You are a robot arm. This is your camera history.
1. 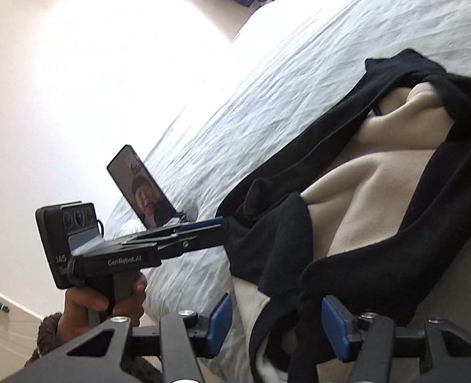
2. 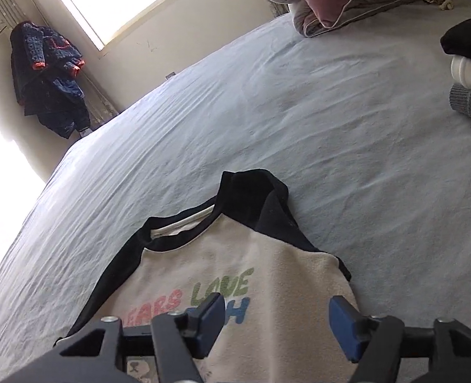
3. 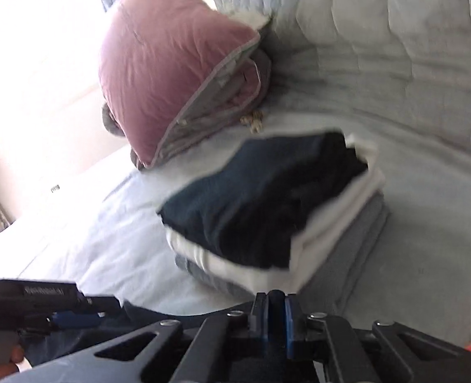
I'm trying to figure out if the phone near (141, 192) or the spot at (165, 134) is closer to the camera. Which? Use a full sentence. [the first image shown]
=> Of the phone near (141, 192) and the spot at (165, 134), the camera is closer to the phone near (141, 192).
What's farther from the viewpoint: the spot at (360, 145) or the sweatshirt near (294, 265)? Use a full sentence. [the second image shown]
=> Depth comparison of the spot at (360, 145) and the sweatshirt near (294, 265): the farther is the spot at (360, 145).
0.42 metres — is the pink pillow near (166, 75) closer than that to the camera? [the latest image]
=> no
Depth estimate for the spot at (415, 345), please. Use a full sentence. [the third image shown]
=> The z-distance from the camera to the spot at (415, 345) is 0.07 metres.
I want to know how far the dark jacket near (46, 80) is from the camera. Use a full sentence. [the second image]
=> Looking through the camera, the dark jacket near (46, 80) is about 1.97 metres away.
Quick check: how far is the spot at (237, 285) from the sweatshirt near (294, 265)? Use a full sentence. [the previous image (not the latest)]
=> distance from the spot at (237, 285) to the sweatshirt near (294, 265) is roughly 0.07 metres
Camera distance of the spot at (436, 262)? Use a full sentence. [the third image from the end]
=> Measured from the camera, the spot at (436, 262) is 0.14 metres away.
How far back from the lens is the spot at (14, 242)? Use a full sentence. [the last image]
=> The estimated depth of the spot at (14, 242) from the camera is 1.00 metres.
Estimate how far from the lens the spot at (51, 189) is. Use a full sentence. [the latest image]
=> Seen from the camera, the spot at (51, 189) lies at a depth of 2.32 metres.
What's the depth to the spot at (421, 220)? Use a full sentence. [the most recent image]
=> In camera coordinates, the spot at (421, 220) has a depth of 0.27 metres.
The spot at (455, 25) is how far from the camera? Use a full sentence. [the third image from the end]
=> The spot at (455, 25) sits 0.29 metres from the camera.
